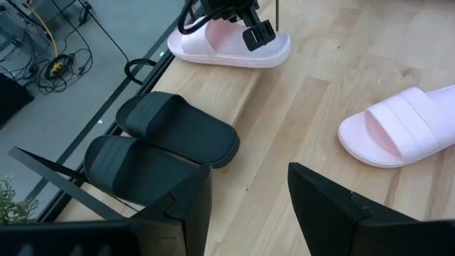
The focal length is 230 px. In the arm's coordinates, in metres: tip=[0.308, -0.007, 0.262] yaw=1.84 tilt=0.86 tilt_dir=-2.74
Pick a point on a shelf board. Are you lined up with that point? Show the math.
Shelf board: pixel (226, 83)
Going straight down, the gripper lands at: (264, 228)
Gap right in the picture ≈ -0.051 m
Gap up in the picture ≈ 0.254 m
Picture right, in the arm's axes = (cos(yaw), sin(yaw)) = (cos(1.84), sin(1.84)) = (-0.266, 0.964)
Picture up, in the arm's axes = (-sin(yaw), cos(yaw)) = (-0.964, -0.266)
Move = gap right * picture right + gap up * picture up = -0.051 * (-0.266, 0.964) + 0.254 * (-0.964, -0.266) = (-0.231, -0.117) m
Goal = tip + move = (0.308, -0.007) + (-0.231, -0.117) = (0.077, -0.124) m
Length of the move = sqrt((-0.231)^2 + (-0.117)^2) = 0.259 m
Lined up (within 0.02 m)? 0.259 >= 0.02, so no
